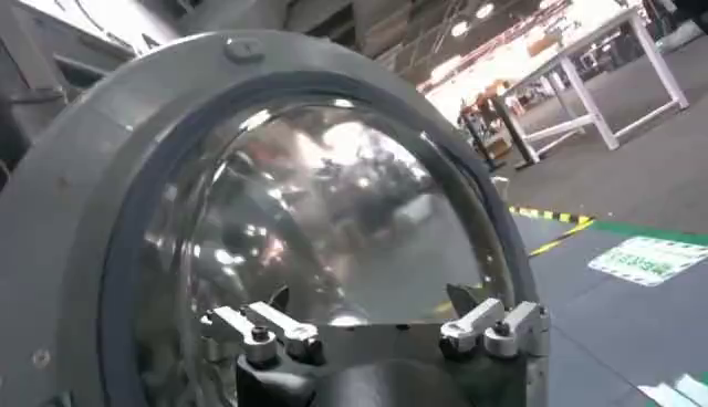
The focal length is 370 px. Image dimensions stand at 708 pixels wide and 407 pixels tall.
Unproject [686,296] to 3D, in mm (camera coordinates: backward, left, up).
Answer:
(-956, -881, -245)

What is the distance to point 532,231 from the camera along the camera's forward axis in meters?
2.233

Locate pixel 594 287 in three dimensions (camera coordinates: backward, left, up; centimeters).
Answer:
(-124.0, -83.2, -28.5)

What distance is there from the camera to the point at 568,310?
47.22 inches

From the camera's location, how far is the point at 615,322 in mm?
1009

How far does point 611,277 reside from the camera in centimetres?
123.8

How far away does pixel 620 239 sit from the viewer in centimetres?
146.4

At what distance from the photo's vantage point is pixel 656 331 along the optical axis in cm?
89.7

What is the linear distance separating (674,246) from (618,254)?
16.9 centimetres

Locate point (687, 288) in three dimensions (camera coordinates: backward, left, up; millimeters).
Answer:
(-987, -913, -229)

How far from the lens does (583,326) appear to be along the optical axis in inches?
41.80

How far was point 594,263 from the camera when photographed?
1392mm

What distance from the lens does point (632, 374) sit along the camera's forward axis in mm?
813
